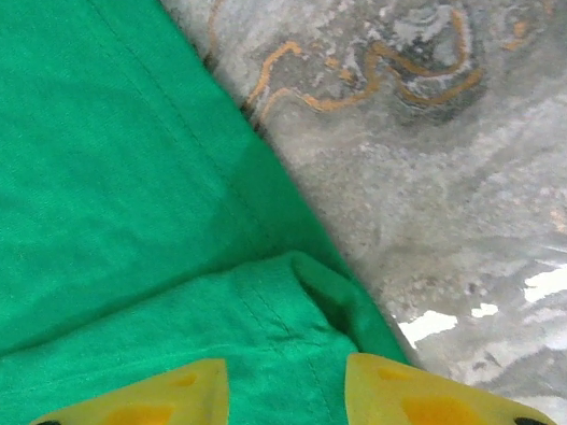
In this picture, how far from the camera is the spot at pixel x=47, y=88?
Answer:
115 mm
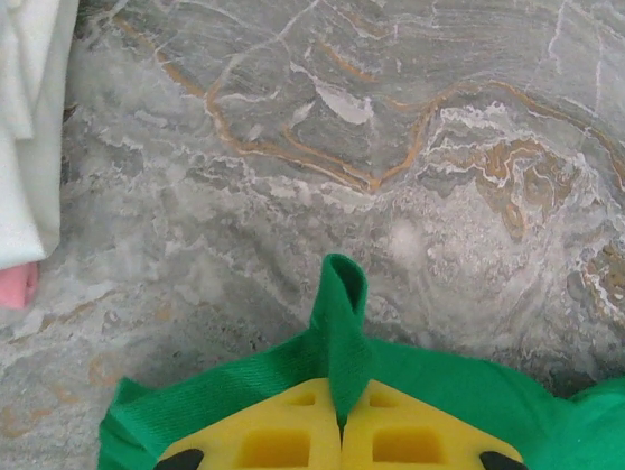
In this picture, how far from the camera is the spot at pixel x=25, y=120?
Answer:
154 mm
